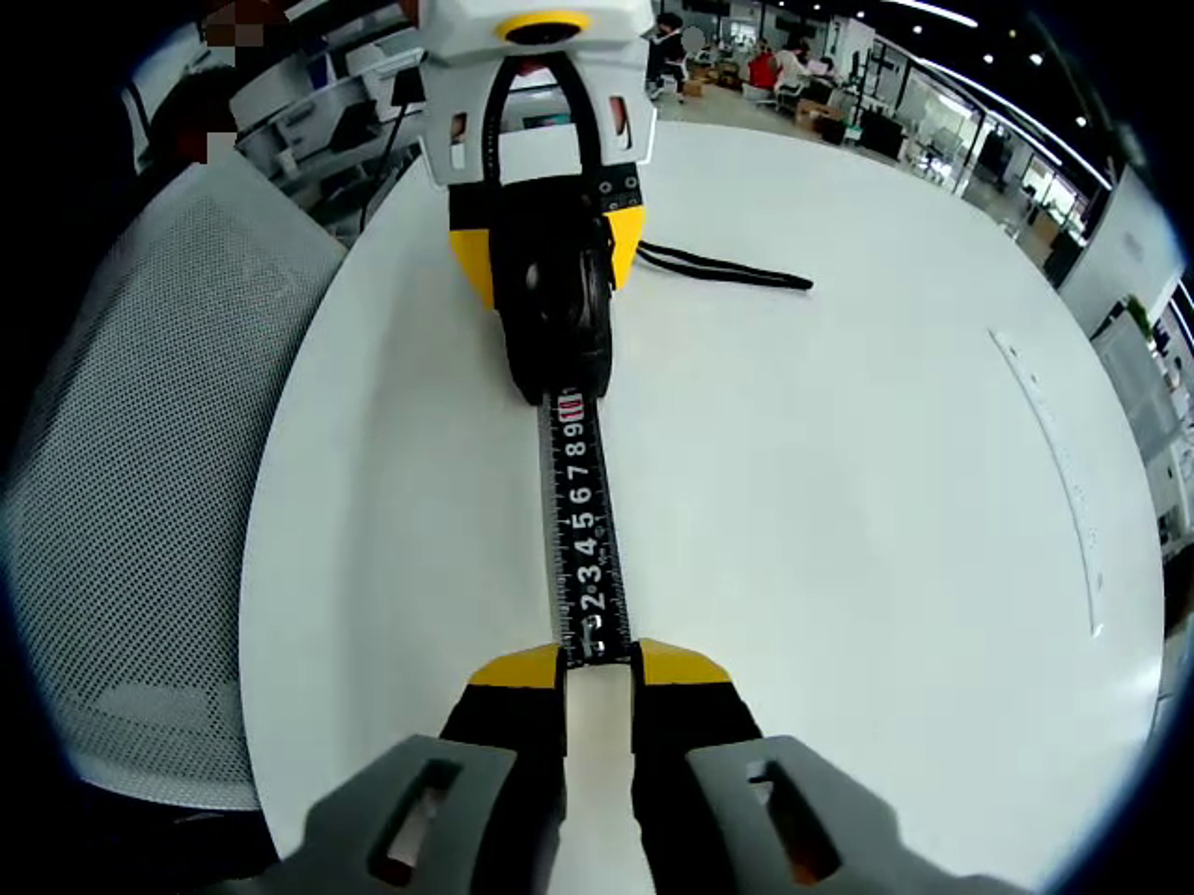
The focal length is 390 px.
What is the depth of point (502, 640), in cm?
13.2
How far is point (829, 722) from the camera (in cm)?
11.1
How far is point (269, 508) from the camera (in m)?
0.156
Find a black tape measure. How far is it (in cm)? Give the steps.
Position in the image: (583, 541)
Endpoints: (549, 532), (612, 523)
Size in the image = sqrt((612 - 549)^2 + (532 - 523)^2) = 64 px
Actual size: about 2.3 cm
Distance = focal length * actual size / size in the image = 390 * 2.3 / 64 = 14.0 cm
